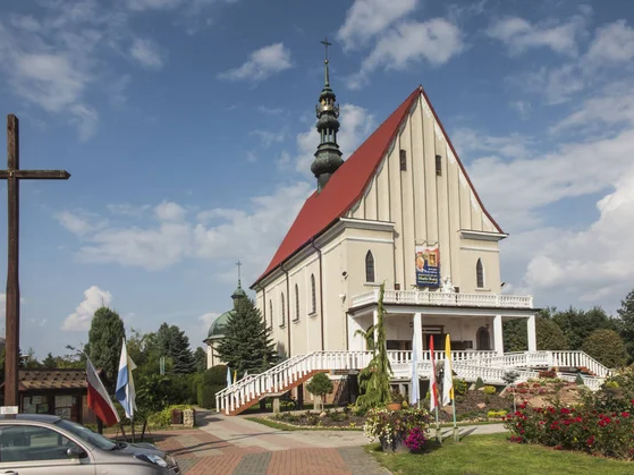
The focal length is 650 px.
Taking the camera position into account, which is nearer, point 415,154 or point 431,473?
point 431,473

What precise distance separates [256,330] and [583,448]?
24508 mm

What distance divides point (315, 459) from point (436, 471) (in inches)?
117

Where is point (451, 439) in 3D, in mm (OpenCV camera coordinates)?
(3398, 5082, 16306)

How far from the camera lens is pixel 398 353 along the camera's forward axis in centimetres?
2948

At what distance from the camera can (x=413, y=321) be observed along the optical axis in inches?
1244

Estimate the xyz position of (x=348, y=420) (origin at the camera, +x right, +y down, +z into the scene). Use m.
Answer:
(1.05, 6.02, 21.33)

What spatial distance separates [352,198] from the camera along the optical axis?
34224 millimetres

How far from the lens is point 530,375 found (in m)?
27.6

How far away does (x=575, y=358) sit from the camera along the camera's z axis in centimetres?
3078

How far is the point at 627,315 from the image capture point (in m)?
65.5

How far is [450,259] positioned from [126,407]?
954 inches

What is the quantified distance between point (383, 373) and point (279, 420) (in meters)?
7.89

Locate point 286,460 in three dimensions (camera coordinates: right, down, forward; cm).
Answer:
(-66, 481, 1393)

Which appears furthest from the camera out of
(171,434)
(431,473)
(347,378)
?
(347,378)

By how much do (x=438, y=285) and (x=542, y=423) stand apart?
20.1 metres

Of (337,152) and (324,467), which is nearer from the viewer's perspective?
(324,467)

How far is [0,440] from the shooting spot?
819 cm

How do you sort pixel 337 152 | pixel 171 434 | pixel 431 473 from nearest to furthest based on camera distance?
pixel 431 473 < pixel 171 434 < pixel 337 152

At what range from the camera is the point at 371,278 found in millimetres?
33382

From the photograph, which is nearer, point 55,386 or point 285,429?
point 55,386

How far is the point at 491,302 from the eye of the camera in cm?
3296

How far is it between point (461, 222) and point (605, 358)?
20.0 metres
